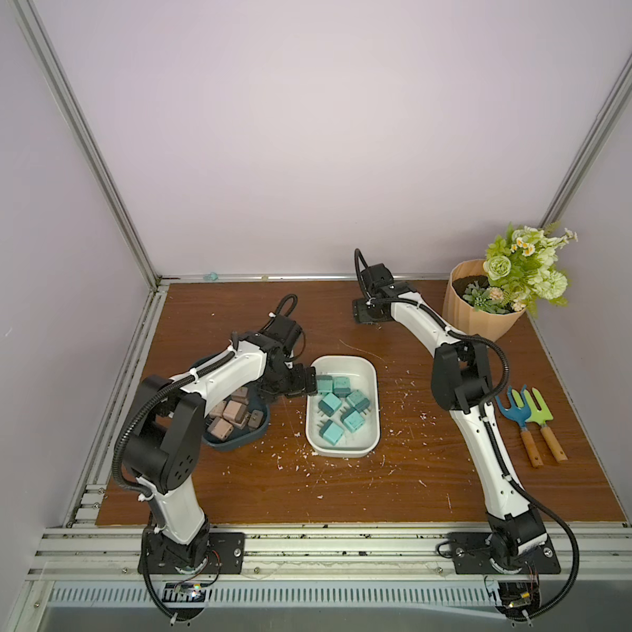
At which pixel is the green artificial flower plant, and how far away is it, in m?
(521, 273), 0.863 m
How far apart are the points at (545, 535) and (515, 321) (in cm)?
48.3
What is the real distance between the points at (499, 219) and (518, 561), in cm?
83.4
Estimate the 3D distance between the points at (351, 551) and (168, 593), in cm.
36.2
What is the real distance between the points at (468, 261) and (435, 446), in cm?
49.0
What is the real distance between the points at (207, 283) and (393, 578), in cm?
94.0
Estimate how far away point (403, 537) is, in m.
0.777
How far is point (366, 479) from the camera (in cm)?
83.9
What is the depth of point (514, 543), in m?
0.641
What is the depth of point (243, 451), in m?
0.881
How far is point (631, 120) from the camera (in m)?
0.831
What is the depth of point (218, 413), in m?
0.907
